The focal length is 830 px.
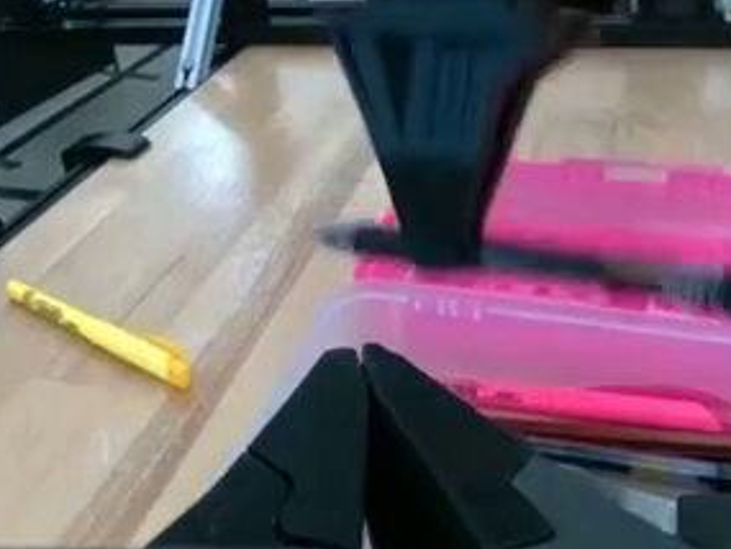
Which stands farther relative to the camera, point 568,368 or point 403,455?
point 568,368

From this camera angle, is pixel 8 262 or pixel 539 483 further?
pixel 8 262

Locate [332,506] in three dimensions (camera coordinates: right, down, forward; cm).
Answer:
(-0.3, 1.8, 6.5)

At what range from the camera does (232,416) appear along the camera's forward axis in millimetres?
320

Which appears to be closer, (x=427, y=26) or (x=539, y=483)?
(x=539, y=483)

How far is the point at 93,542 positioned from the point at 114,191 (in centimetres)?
26.3

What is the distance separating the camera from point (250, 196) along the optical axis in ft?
1.541

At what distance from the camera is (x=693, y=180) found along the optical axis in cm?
39.8

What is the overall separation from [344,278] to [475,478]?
1.061 feet

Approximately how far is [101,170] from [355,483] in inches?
18.92

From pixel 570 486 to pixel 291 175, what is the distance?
0.428 meters

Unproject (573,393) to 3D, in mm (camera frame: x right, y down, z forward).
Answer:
(72, 42, 307)

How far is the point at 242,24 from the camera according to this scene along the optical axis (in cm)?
68.8

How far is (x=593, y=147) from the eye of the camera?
0.490 metres

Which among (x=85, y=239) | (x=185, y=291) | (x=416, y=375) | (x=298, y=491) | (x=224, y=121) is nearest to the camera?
(x=298, y=491)

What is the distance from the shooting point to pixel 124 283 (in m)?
0.402

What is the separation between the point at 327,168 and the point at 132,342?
0.188 metres

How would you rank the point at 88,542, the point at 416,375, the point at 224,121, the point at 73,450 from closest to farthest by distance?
the point at 416,375 < the point at 88,542 < the point at 73,450 < the point at 224,121

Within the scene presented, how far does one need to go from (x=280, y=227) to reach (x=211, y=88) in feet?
0.731

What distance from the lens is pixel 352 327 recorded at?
340 mm

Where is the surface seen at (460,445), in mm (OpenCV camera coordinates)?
(8, 16, 78)

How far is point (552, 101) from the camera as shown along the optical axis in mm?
548

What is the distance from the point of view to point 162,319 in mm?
374
